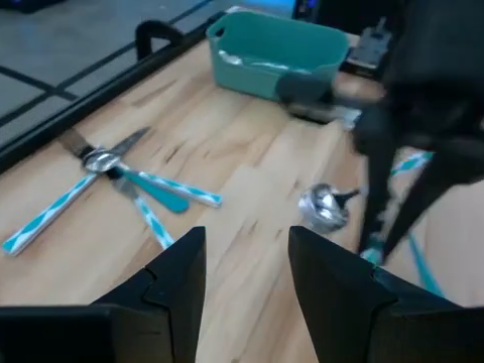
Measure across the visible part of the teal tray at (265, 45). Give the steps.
Real span: about 18.7 cm
Edges: (210, 45), (336, 70)
Apparent span = sqrt((336 - 210)^2 + (70 - 45)^2) = 128 px
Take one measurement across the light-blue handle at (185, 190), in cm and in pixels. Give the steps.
Real span: about 10.1 cm
Edges: (138, 175), (220, 202)
Apparent span = sqrt((220 - 138)^2 + (202 - 175)^2) = 86 px
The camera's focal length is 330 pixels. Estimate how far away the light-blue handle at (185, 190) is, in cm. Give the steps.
Depth = focal length * real span / apparent span = 330 * 10.1 / 86 = 38.8 cm
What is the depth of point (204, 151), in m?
0.417
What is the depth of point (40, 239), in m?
0.314
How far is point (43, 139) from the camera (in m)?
0.405
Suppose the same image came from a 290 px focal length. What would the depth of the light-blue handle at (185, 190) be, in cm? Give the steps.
Depth = focal length * real span / apparent span = 290 * 10.1 / 86 = 34.1 cm
